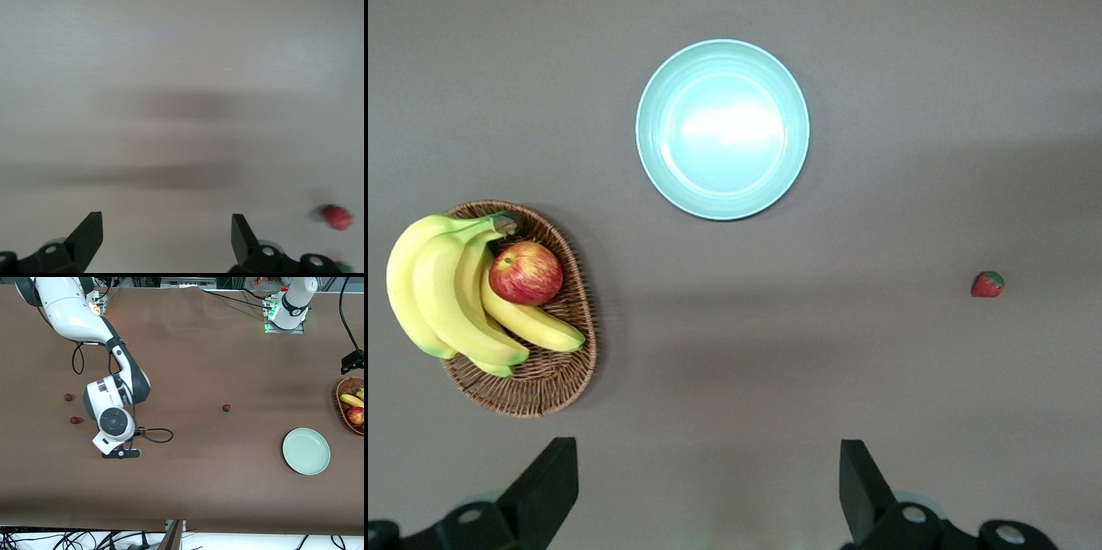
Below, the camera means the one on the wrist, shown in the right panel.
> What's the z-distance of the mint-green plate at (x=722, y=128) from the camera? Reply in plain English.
That's 519 mm.
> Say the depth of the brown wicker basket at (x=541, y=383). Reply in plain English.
Roughly 578 mm from the viewpoint.
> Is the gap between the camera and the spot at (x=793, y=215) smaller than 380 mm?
No
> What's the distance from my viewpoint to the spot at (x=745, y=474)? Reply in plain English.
Maybe 611 mm.
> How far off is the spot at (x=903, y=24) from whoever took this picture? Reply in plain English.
498 mm, roughly.
